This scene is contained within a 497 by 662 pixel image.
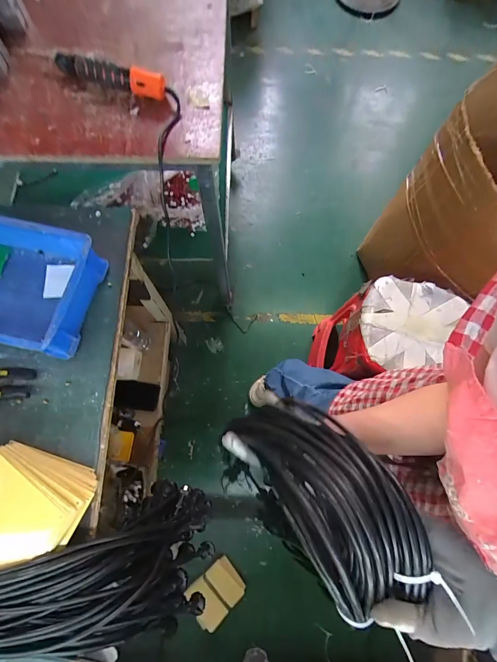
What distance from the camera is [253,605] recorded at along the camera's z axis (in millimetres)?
1018

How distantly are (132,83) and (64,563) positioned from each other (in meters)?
0.81

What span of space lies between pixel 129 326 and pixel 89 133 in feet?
1.61

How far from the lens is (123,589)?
0.46 m

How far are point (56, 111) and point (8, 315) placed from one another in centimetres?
39.9

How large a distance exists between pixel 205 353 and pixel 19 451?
2.833 ft

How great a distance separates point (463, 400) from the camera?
0.22 metres

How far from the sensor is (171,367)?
49.89 inches

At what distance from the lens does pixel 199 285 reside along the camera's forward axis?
1320 mm

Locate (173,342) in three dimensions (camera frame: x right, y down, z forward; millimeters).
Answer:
(-314, 49, 1294)

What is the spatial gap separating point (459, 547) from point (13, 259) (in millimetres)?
799

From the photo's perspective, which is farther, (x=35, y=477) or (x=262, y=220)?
(x=262, y=220)

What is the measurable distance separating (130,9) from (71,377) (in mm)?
787

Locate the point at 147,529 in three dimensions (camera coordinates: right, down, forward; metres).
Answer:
(-0.170, 0.337, 0.510)

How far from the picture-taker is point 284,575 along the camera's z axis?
1068mm

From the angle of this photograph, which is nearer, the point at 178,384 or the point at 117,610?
the point at 117,610

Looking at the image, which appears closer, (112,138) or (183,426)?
(112,138)

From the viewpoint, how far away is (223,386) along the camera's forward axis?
1282 millimetres

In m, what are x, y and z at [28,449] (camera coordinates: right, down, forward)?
(-0.349, 0.189, 0.487)

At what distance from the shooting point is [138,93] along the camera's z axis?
1.992 feet

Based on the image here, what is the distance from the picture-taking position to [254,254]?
4.753 ft

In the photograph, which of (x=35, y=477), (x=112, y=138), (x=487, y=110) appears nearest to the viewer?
(x=35, y=477)

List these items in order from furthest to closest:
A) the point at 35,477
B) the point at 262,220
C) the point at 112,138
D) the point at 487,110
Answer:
the point at 262,220, the point at 487,110, the point at 112,138, the point at 35,477
